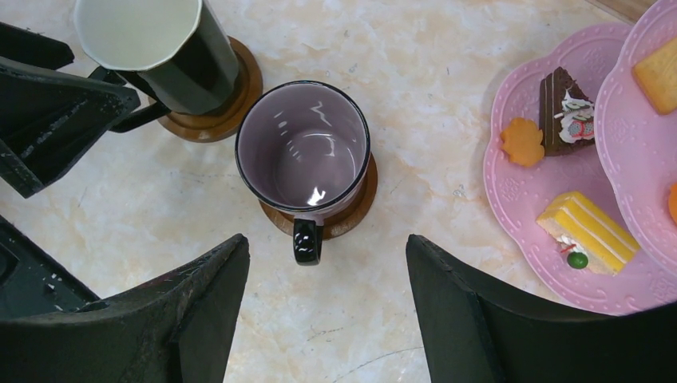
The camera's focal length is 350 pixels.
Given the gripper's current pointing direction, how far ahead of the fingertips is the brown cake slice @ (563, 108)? 15.4 centimeters.
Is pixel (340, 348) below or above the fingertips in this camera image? Below.
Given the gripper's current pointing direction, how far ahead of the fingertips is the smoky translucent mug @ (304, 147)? 13.2 centimeters.
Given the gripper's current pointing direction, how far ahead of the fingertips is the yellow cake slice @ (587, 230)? 7.1 centimeters.
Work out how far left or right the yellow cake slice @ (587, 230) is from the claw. Right: 20.0 centimeters.
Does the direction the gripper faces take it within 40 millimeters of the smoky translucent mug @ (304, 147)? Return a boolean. False
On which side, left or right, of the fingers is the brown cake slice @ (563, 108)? Right.
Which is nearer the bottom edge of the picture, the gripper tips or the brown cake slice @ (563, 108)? The gripper tips.
